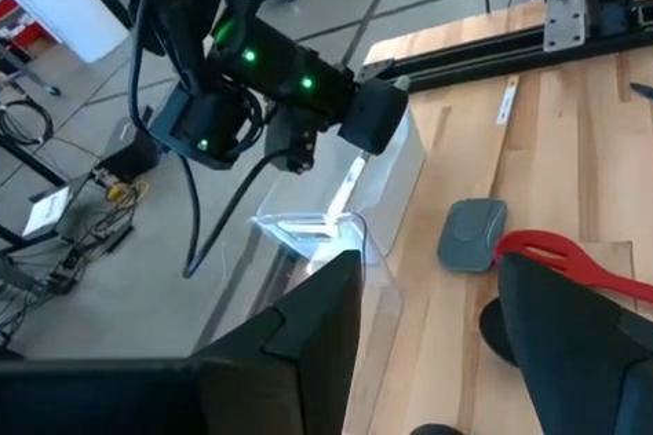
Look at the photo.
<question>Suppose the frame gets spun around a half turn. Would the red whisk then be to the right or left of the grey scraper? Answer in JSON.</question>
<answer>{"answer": "left"}</answer>
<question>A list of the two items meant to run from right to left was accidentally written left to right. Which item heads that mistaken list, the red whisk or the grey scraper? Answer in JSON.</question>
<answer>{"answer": "the grey scraper"}</answer>
